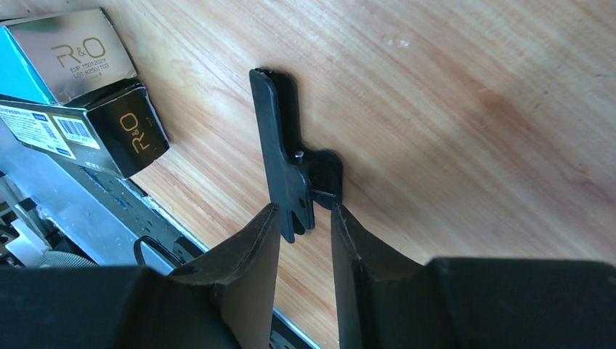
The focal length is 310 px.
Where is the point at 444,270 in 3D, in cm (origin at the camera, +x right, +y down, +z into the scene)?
(1.5, 1.0, 3.3)

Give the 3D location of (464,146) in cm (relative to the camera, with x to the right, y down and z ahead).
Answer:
(5.5, -0.9, 10.7)

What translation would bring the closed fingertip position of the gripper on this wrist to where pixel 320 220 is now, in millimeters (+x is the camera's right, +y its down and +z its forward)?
(9, 9, 26)

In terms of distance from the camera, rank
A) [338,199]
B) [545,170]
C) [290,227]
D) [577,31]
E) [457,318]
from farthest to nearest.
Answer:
[290,227] → [338,199] → [545,170] → [577,31] → [457,318]

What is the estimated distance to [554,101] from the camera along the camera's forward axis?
86 millimetres

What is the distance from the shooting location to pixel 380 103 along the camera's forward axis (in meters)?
0.115

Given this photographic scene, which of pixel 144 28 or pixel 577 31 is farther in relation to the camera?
pixel 144 28

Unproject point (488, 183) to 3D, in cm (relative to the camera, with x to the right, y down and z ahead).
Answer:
(6.5, 0.4, 11.0)

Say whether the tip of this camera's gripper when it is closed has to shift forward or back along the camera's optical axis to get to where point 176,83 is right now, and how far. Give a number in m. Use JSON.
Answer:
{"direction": "forward", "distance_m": 0.026}

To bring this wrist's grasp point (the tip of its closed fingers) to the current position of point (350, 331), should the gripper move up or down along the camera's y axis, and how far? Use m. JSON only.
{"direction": "down", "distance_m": 0.022}

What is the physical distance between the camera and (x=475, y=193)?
0.375 ft

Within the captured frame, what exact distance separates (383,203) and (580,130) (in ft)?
0.244

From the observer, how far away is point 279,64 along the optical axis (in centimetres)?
12.9

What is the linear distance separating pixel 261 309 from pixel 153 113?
16.1cm

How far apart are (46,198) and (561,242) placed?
0.780m

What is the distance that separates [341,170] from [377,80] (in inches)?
1.77

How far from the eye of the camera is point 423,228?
137mm

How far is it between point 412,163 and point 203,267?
8.6cm

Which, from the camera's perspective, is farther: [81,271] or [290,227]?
[290,227]

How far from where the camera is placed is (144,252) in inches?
16.32

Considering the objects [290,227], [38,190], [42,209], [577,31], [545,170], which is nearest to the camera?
[577,31]

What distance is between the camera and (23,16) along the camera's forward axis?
0.229 meters

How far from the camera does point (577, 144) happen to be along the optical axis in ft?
0.291

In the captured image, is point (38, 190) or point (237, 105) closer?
point (237, 105)

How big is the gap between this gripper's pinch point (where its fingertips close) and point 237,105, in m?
0.062

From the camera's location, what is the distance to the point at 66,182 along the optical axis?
0.441 metres

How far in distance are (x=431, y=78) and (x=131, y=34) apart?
0.535 ft
